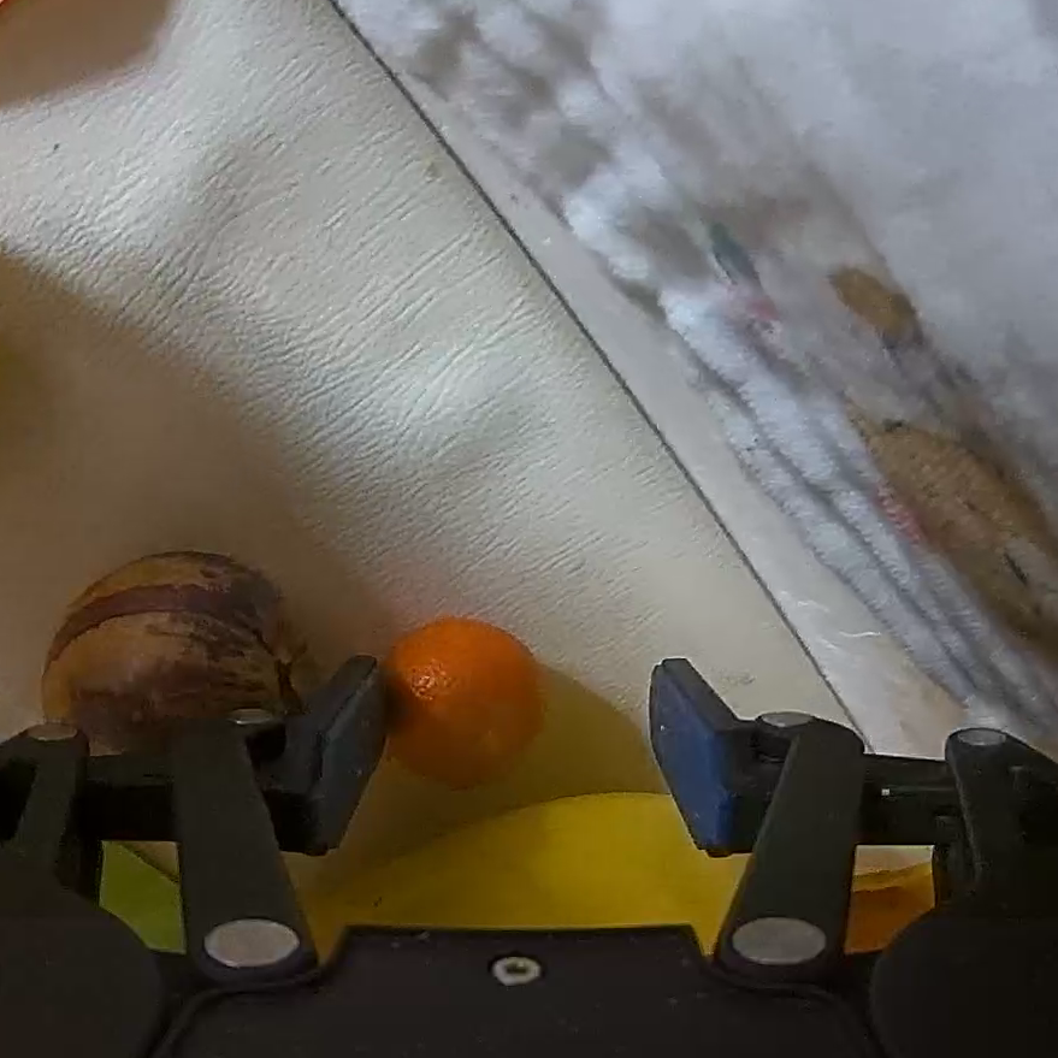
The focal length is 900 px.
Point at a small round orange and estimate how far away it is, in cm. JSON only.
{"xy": [462, 683], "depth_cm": 13.8}
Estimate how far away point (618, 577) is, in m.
0.15
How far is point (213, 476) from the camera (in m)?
0.12
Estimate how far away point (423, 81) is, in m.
0.12
